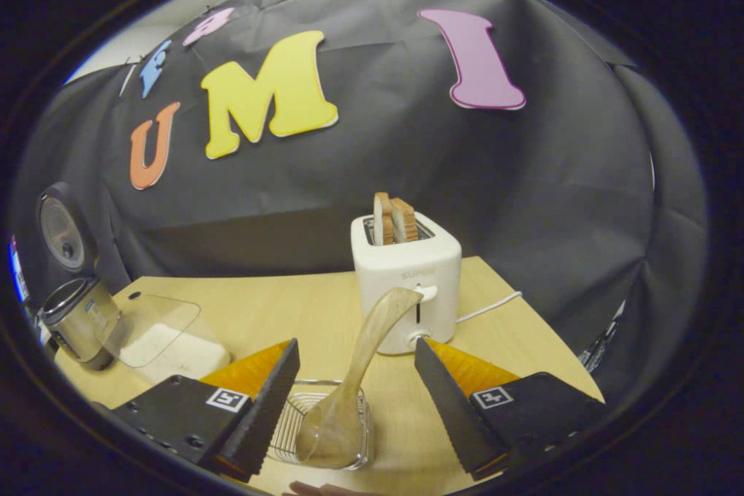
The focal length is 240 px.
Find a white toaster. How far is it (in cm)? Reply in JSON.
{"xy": [416, 264], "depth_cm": 23.0}
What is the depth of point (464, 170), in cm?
39.2
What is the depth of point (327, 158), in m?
0.421
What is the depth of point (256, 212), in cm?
50.6
